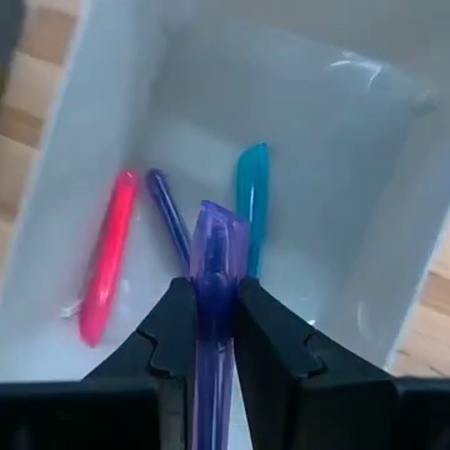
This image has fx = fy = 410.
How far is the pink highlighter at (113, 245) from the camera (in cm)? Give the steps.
Physical span ≈ 9.0 cm
Opposite edges: (86, 342), (134, 172)
Span in pixels = sqrt((134 - 86)^2 + (342 - 172)^2) = 177 px
Distance from the camera = focal length * physical span / span in pixels = 410 * 9.0 / 177 = 20.8 cm
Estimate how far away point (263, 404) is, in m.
0.073
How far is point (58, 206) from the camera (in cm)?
15.0
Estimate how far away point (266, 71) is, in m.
0.193
